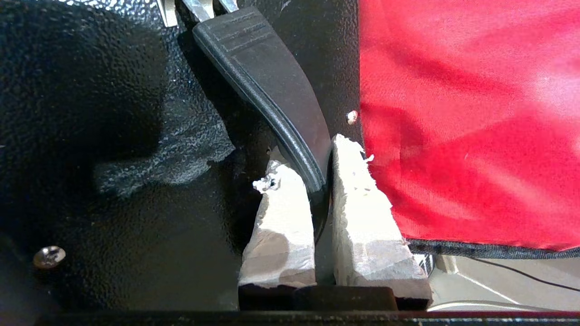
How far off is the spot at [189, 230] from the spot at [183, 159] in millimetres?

34 millimetres.

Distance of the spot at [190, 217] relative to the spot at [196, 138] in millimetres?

36 millimetres.

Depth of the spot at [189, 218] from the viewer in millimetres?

129 millimetres.

